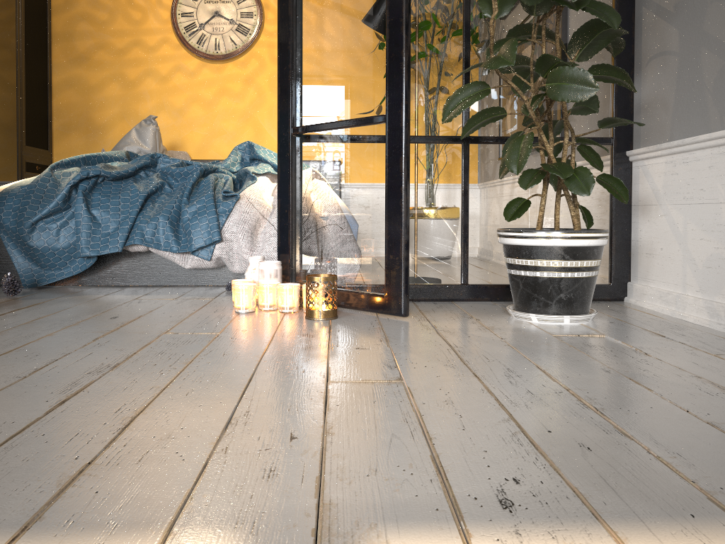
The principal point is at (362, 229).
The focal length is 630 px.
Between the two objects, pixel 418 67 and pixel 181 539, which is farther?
pixel 418 67

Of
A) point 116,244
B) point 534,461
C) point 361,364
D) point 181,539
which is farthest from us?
point 116,244

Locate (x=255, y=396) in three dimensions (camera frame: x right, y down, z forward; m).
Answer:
(-0.20, 0.31, 1.17)

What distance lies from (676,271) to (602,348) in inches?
28.6

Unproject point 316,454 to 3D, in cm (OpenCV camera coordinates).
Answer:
(-6, 32, 89)

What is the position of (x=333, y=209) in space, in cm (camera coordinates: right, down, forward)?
(-10, -7, 225)

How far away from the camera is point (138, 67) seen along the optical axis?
5.01m

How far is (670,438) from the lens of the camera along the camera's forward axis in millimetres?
960

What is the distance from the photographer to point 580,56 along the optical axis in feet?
7.22

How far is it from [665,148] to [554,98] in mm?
612

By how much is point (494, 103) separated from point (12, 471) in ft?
6.81

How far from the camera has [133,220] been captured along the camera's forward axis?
280 centimetres

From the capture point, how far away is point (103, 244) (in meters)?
2.75

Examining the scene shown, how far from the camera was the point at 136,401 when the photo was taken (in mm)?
1135

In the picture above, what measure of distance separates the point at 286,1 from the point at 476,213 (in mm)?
1100

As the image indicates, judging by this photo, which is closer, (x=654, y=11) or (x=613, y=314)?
(x=613, y=314)

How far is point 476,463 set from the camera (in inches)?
33.8

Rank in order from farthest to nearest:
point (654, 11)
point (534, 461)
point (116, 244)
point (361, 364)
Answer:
point (116, 244), point (654, 11), point (361, 364), point (534, 461)

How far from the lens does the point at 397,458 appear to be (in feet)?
2.87

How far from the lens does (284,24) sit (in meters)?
2.40

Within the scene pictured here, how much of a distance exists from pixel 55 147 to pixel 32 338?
12.4ft

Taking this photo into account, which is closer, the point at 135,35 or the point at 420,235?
the point at 420,235

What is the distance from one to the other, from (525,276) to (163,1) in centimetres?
417
